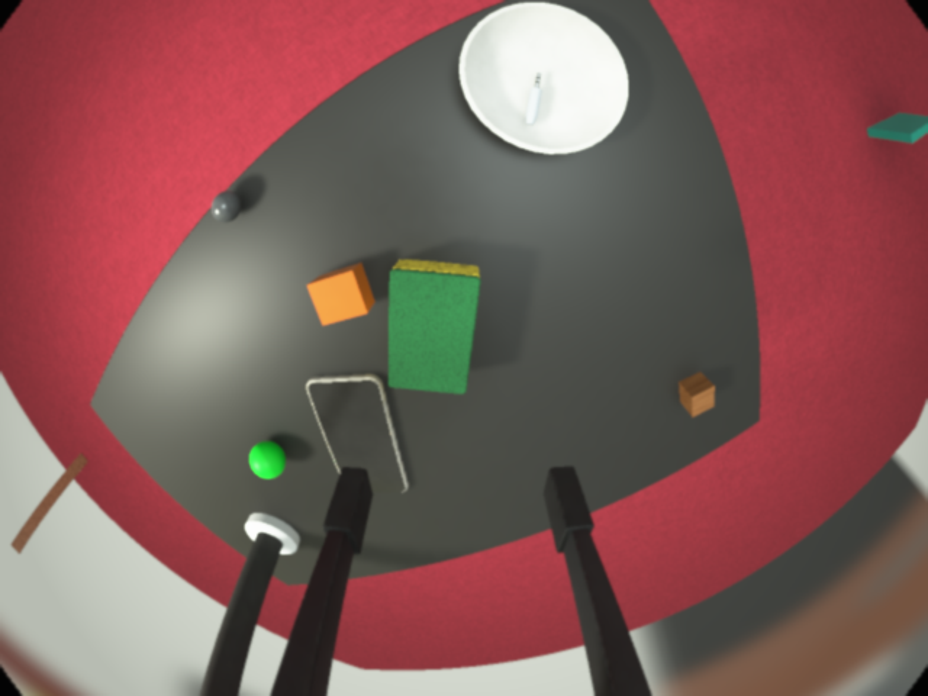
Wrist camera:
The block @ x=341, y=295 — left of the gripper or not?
Yes
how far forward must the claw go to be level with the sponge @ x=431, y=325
13.8 cm
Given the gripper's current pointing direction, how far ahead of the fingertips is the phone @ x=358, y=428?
16.8 cm
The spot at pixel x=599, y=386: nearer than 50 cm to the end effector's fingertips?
Yes
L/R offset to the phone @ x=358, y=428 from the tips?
9.9 cm left
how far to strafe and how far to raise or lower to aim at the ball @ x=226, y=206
18.1 cm left, 11.1 cm up
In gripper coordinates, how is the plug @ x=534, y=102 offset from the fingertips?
5.3 cm right, 17.1 cm up, 15.5 cm forward
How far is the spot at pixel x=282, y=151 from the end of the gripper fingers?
26.6 cm
